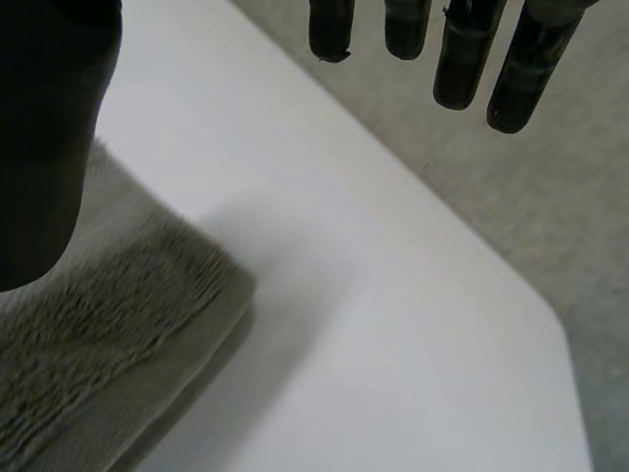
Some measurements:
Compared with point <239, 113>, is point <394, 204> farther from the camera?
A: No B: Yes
B
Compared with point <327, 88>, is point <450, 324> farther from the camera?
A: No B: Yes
A
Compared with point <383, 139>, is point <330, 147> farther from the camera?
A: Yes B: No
B
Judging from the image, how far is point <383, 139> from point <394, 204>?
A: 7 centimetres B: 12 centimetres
B
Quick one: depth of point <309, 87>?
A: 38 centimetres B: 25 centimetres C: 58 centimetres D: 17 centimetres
C
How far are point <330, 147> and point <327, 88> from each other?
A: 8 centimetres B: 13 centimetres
B
